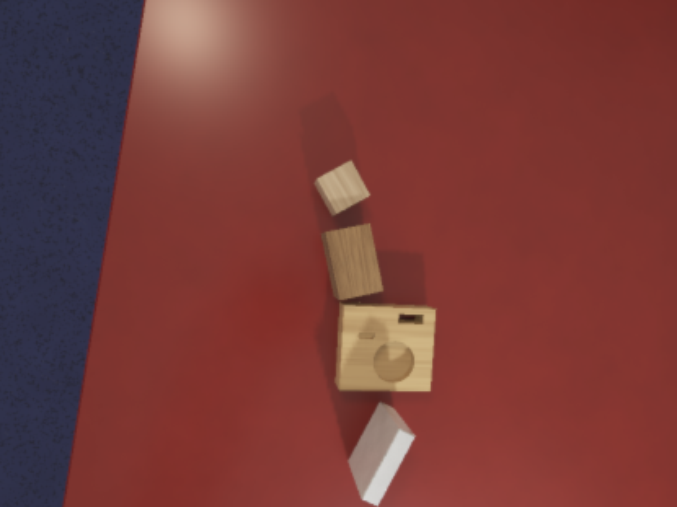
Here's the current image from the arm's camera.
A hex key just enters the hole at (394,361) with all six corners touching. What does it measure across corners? 0.033 m
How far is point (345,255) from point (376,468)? 0.155 m
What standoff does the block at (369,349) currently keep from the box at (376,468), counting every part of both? 0.015 m
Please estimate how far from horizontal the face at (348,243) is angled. 0 deg
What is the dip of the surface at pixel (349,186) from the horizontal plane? 0 deg
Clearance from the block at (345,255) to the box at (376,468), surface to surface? 0.094 m
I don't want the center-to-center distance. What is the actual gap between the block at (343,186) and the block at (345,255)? 0.012 m
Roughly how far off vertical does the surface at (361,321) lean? 90 deg
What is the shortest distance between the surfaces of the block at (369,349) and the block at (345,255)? 0.005 m
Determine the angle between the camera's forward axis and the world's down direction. 6 deg
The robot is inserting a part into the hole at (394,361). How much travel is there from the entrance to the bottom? 0.011 m
